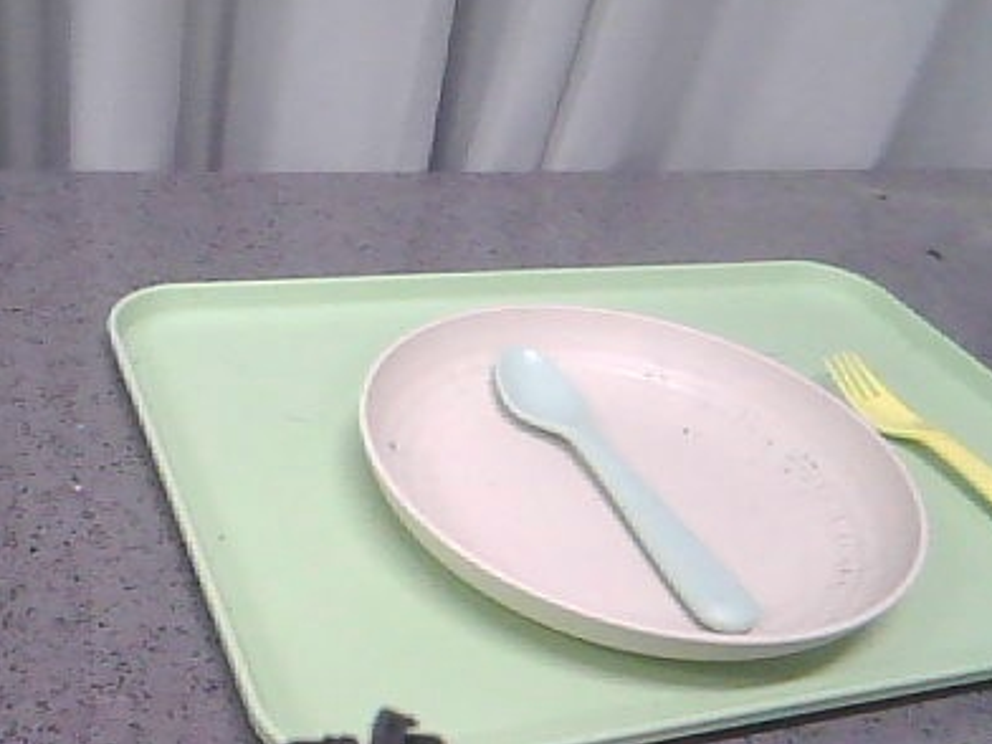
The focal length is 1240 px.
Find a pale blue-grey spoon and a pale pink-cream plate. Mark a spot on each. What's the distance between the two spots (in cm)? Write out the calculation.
Pale blue-grey spoon: pixel (628, 487), depth ≈ 44.1 cm
Pale pink-cream plate: pixel (818, 497), depth ≈ 46.0 cm
Difference in the image plane ≈ 7.4 cm
Depth difference = 46.0 - 44.1 = 1.9 cm
Distance = sqrt(difference in the image plane^2 + depth difference^2) = sqrt(7.4^2 + 1.9^2) = 7.6 cm
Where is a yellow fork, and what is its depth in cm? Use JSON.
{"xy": [990, 482], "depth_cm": 48.4}
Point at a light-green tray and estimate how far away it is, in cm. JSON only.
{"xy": [287, 512], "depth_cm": 42.1}
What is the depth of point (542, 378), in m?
0.489
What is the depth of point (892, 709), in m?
0.390
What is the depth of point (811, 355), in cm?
56.6
